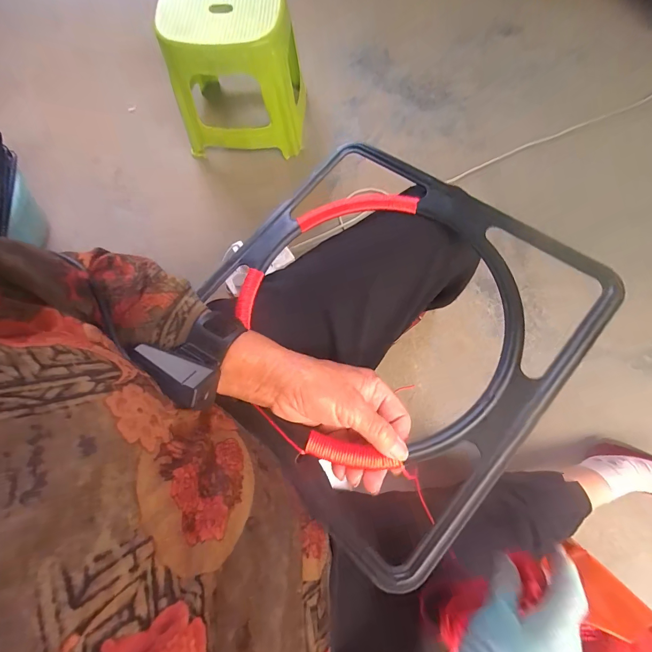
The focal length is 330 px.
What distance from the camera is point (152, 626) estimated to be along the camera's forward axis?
0.143m

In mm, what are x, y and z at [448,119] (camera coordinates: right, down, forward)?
(392, -659, 1069)

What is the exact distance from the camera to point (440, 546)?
0.251 m

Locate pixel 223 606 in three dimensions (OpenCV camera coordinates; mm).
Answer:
(-53, 144, 172)

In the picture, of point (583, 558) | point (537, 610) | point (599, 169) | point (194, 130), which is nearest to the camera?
point (537, 610)

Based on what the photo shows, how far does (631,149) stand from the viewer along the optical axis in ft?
3.002

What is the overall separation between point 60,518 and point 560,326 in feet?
3.253

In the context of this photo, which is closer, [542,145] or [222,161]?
[542,145]

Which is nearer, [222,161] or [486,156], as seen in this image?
[486,156]

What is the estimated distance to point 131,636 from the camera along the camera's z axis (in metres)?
0.136

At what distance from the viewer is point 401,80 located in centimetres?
110.7

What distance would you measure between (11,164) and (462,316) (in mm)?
1256

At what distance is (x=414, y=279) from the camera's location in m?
0.343

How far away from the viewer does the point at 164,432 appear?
0.662ft

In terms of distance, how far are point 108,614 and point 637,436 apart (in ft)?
3.553

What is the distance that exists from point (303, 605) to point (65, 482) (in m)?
0.179

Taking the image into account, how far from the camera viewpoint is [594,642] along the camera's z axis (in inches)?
21.23

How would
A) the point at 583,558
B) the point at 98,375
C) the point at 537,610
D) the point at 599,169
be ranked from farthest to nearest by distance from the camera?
the point at 599,169, the point at 583,558, the point at 537,610, the point at 98,375

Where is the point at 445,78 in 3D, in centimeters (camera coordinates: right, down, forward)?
(38.9, -80.2, 108.4)

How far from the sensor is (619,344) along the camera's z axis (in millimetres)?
851

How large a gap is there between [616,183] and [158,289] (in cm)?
121.5

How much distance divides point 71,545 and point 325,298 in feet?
0.866
